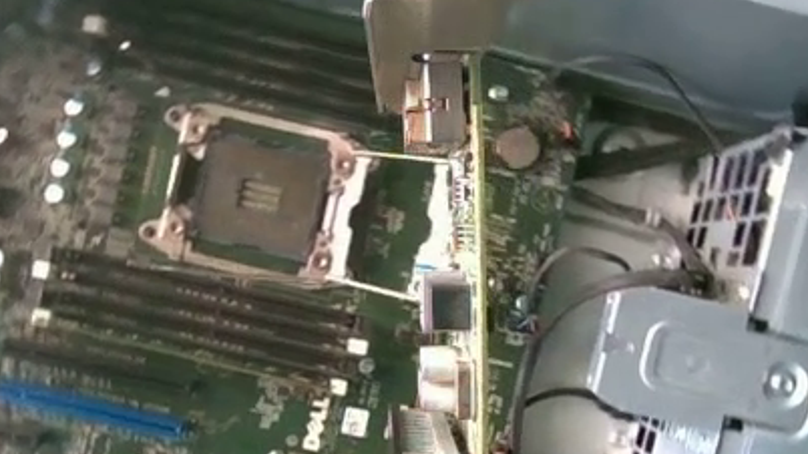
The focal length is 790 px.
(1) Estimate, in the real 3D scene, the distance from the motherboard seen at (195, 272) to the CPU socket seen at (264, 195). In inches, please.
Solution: The distance separating the motherboard seen at (195, 272) and the CPU socket seen at (264, 195) is roughly 1.9 inches.
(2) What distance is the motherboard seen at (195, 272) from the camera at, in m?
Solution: Looking through the camera, the motherboard seen at (195, 272) is about 0.374 metres away.
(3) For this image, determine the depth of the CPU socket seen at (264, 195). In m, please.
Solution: The depth of the CPU socket seen at (264, 195) is 0.374 metres.
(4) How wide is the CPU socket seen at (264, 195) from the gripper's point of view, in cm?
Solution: A gripper closing on the CPU socket seen at (264, 195) needs an opening of about 8.7 centimetres.
